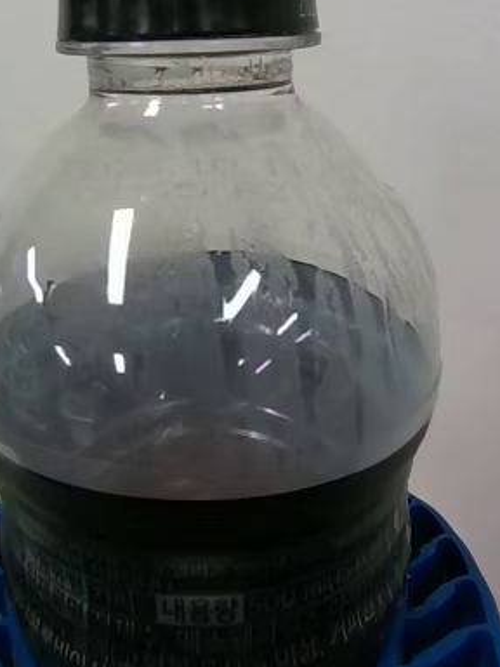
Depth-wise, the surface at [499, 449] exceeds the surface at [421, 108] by 5.0cm.
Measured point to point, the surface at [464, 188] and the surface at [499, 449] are 12.9cm apart.
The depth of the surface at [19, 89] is 30.4cm.
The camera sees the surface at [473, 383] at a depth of 33.3cm.
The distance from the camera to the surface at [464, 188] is 30.0cm.
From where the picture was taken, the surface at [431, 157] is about 29.8cm away.
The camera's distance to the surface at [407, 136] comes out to 29.7cm.
